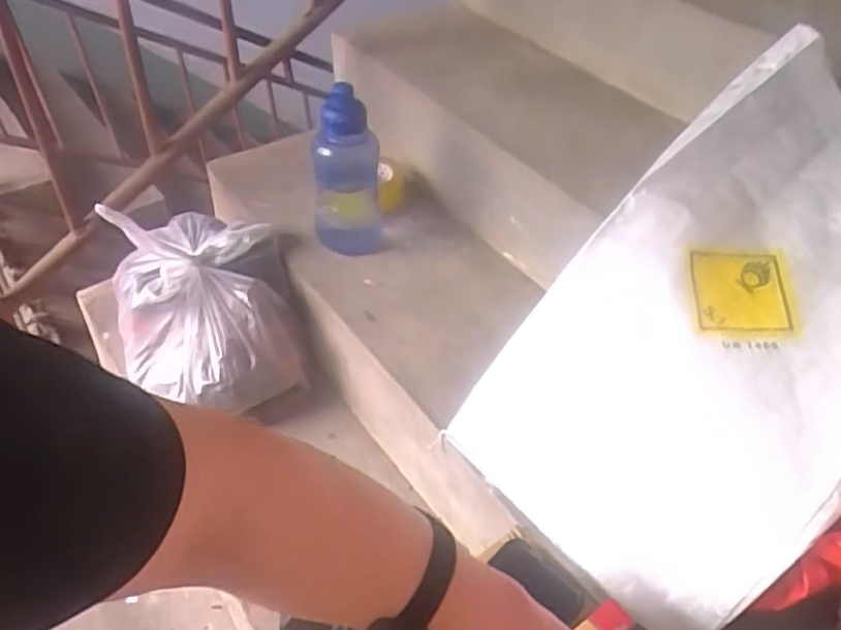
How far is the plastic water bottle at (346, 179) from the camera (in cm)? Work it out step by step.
Edges: (342, 81), (349, 255)
Physical size ~ 27.6 cm
Size in pixels = sqrt((349 - 342)**2 + (255 - 81)**2) = 174 px
Focal length ~ 700 px
Distance from the camera = focal length * physical size / size in pixels = 700 * 27.6 / 174 = 111.0 cm
